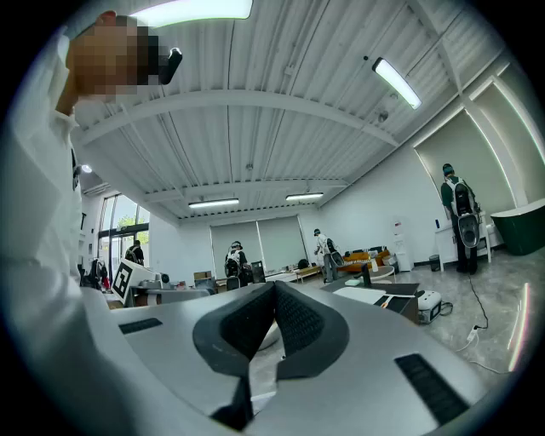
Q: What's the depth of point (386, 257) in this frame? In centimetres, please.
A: 253.4 centimetres
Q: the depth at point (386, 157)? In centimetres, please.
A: 257.9 centimetres
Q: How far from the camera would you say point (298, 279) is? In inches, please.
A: 163.4 inches
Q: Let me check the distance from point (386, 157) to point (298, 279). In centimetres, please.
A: 459.1 centimetres
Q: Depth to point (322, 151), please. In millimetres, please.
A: 2420 millimetres
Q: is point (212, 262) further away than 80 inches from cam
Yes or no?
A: yes
